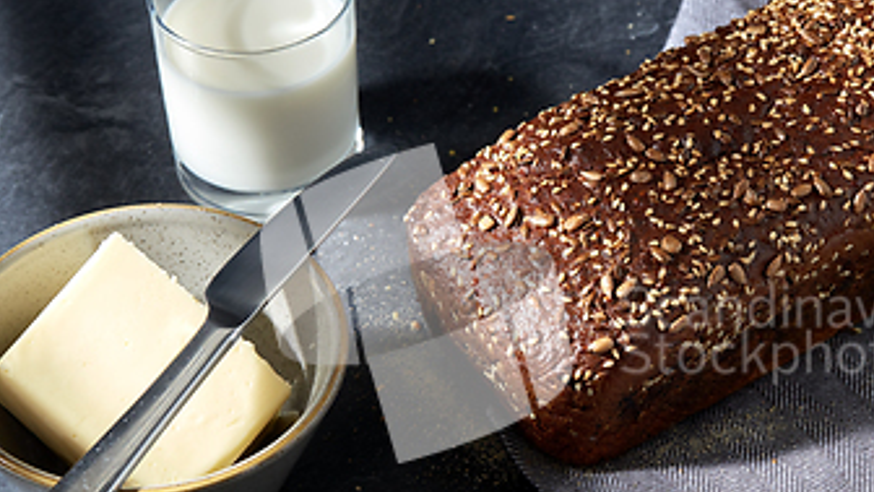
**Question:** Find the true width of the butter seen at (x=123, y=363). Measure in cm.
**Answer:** 6.6

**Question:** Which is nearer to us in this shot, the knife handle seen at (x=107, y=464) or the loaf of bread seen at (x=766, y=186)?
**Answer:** knife handle

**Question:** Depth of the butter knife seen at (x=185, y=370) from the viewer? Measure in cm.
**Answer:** 56.7

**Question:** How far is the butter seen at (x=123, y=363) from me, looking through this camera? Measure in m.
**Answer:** 0.587

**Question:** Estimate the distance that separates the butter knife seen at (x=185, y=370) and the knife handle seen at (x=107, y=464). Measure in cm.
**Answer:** 4.1

